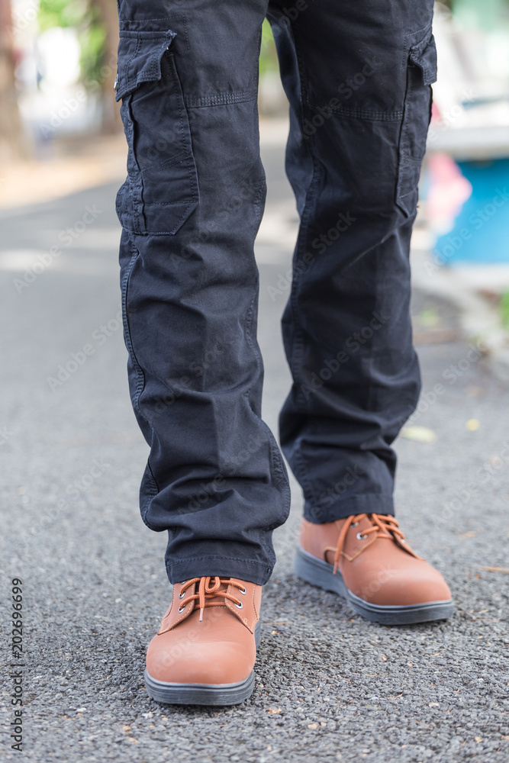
From one end to the other, the cargo pocket @ [154, 133] is roughly 0.21 metres.
The estimated width of the brown leather shoe @ [372, 569] is 0.11 metres.
Seen from the camera, of the shoe toe cap @ [198, 661] and the shoe sole @ [362, 606] the further one is the shoe sole.
Physically, the shoe toe cap @ [198, 661] is about 0.11 metres in length.
